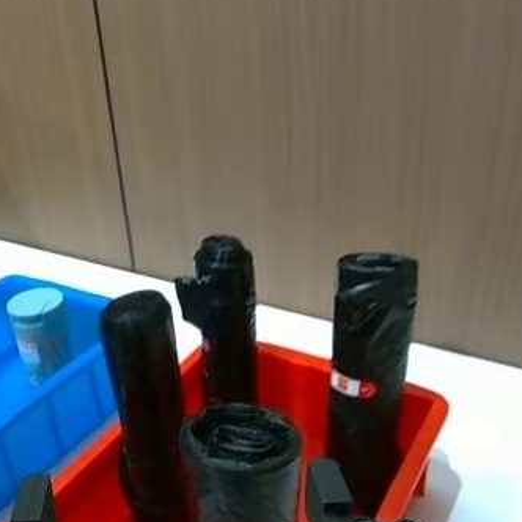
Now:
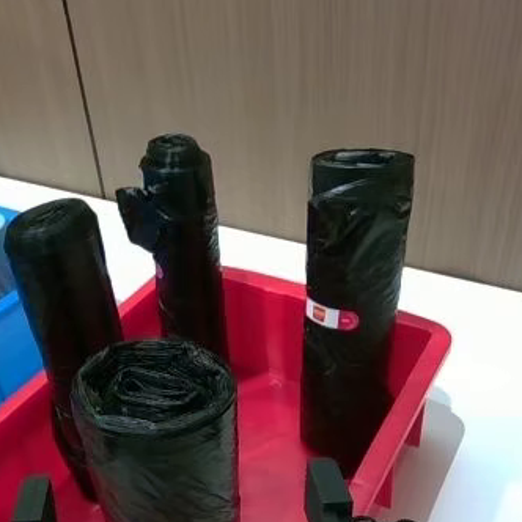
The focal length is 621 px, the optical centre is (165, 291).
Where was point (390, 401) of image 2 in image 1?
[401, 458]
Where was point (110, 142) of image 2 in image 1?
[144, 224]
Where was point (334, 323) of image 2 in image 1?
[355, 391]
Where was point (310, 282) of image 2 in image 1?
[335, 358]
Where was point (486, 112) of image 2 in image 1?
[473, 215]
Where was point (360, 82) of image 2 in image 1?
[368, 186]
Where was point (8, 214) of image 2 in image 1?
[67, 291]
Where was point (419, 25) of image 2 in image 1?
[416, 145]
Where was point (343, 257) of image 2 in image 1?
[363, 338]
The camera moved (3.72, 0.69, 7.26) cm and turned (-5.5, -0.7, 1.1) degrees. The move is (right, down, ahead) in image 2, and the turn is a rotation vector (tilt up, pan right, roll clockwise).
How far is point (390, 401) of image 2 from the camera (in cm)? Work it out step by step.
Match in image 1: (401, 458)
Lens distortion: small
With the camera's turn undone = (401, 458) rotated by (5.5, 0.7, -1.1) degrees = (407, 392)
Disparity in x = 407 - 390 = 17 px
Pixels from centre = 407 - 165 = 242 px
Depth = (focal length * move right - pixels from centre * move ahead) / disparity = (621 * 3.72 - 242 * 7.26) / 17 = (2310.12 - 1756.92) / 17 = 553.2 / 17 = 32.5 cm
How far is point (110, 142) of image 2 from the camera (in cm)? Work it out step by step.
Match in image 1: (144, 224)
Lens distortion: small
With the camera's turn undone = (144, 224) rotated by (5.5, 0.7, -1.1) degrees = (149, 163)
Disparity in x = 149 - 110 = 39 px
Pixels from centre = 149 - 165 = -16 px
Depth = (focal length * move right - pixels from centre * move ahead) / disparity = (621 * 3.72 - (-16) * 7.26) / 39 = (2310.12 - (-116.16)) / 39 = 2426.28 / 39 = 62.2 cm
